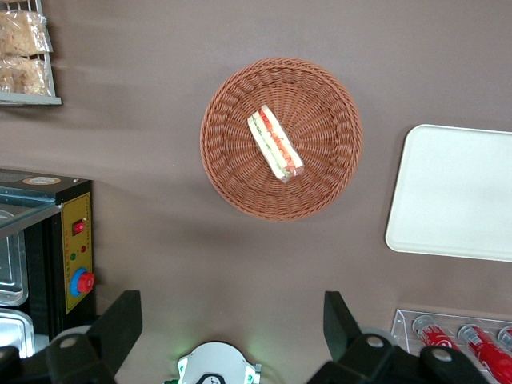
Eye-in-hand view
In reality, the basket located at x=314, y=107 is 29.1 cm wide.
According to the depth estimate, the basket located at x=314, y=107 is 58.8 cm from the camera.
